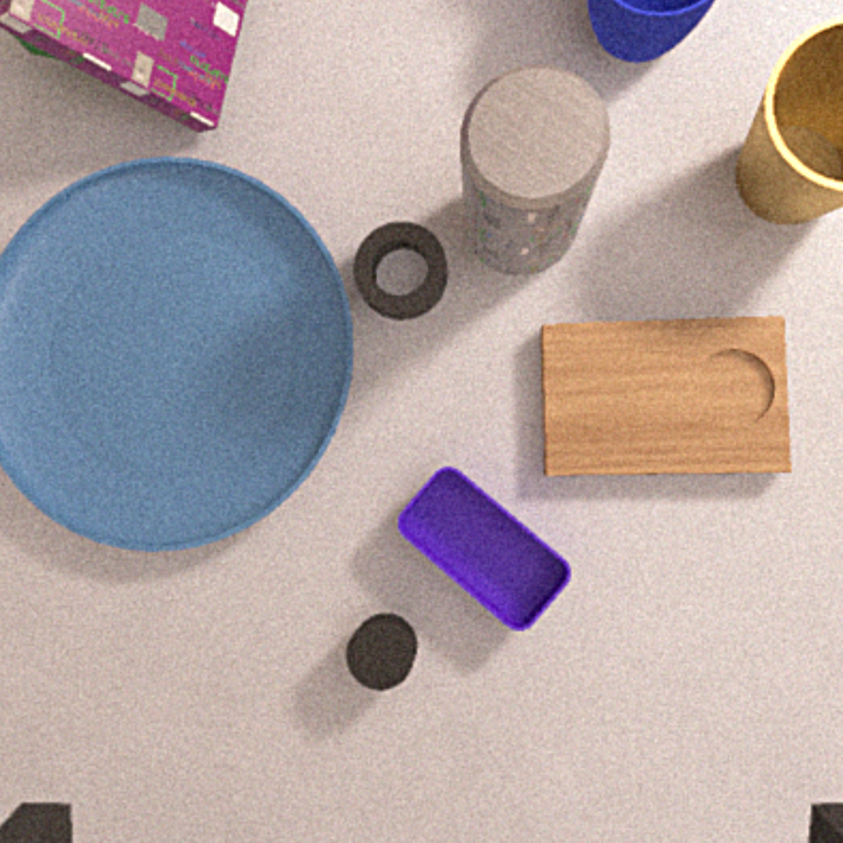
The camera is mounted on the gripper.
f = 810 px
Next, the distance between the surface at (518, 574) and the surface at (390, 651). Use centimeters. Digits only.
9
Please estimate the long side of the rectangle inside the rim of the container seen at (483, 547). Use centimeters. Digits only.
9
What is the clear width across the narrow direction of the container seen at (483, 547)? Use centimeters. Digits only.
4
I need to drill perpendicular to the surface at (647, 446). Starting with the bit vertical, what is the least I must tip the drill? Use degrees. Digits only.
0
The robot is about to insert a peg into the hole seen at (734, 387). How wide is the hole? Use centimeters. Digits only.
4
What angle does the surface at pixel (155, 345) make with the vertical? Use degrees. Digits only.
90
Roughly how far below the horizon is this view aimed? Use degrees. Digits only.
84
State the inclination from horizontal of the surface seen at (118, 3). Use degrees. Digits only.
53
